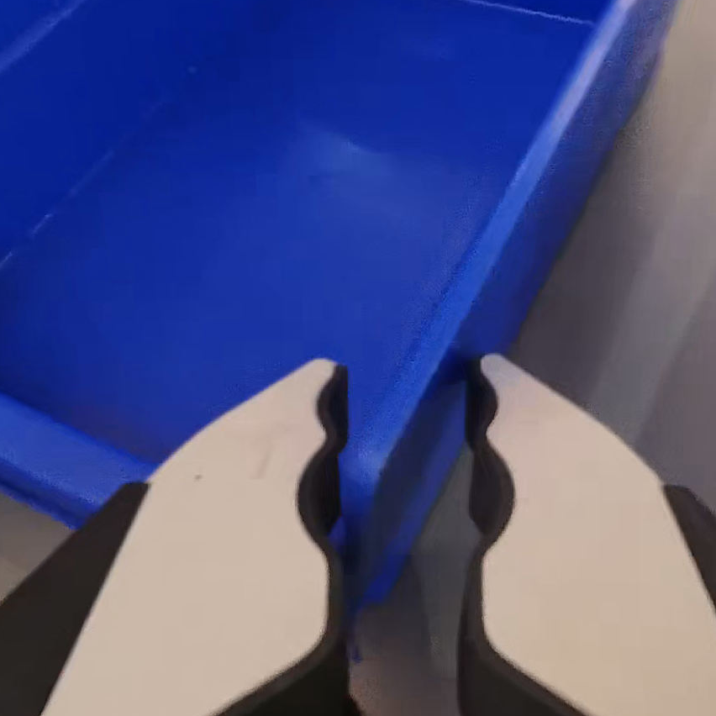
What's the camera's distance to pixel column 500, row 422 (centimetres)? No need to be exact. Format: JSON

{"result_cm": 10}

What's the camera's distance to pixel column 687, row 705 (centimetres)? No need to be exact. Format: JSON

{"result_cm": 6}

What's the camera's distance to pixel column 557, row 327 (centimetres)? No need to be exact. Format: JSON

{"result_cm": 22}

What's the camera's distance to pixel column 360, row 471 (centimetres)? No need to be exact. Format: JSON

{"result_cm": 10}

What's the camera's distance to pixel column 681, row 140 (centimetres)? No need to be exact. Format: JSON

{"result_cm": 26}

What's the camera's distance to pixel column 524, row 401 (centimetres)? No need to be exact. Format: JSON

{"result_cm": 11}

